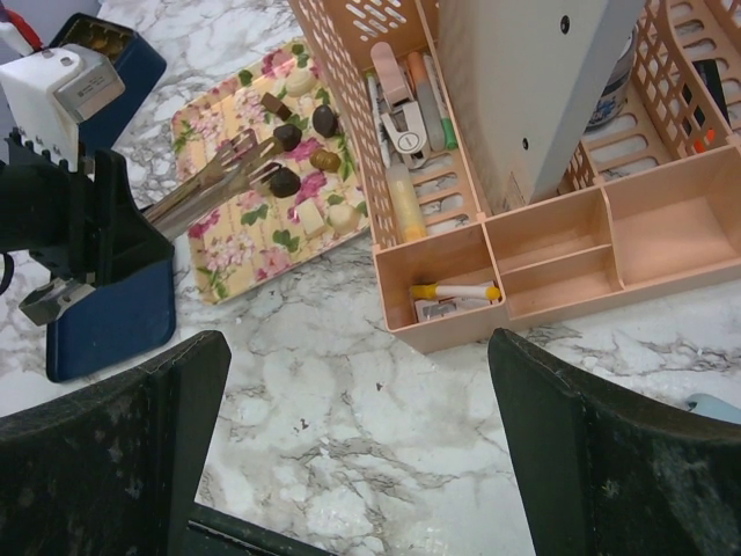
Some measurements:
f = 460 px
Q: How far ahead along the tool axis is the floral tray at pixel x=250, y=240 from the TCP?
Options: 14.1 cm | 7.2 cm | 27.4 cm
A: 27.4 cm
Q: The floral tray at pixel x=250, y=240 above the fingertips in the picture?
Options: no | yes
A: yes
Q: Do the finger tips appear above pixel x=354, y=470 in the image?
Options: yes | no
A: yes
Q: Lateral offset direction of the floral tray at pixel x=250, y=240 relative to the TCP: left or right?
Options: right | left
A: left
